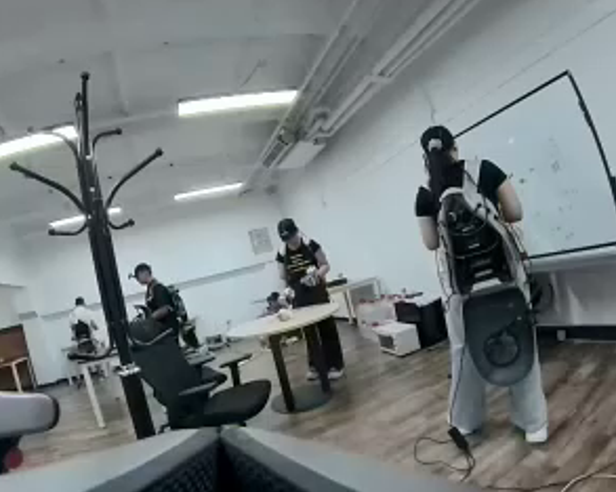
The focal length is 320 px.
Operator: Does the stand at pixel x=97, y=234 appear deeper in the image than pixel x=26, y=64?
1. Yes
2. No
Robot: 2. No
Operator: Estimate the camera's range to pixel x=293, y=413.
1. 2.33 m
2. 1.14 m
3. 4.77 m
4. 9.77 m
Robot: 1. 2.33 m
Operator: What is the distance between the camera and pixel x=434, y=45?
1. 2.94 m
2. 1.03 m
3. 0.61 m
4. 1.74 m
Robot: 1. 2.94 m
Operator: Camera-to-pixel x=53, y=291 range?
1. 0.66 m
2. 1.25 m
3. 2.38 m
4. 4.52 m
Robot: 4. 4.52 m
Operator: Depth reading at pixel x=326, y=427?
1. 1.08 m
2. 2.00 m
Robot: 2. 2.00 m
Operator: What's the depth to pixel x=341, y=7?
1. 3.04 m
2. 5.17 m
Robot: 1. 3.04 m
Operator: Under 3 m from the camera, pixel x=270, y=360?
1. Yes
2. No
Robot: 2. No
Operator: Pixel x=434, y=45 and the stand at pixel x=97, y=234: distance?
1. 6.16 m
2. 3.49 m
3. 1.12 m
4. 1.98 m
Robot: 2. 3.49 m
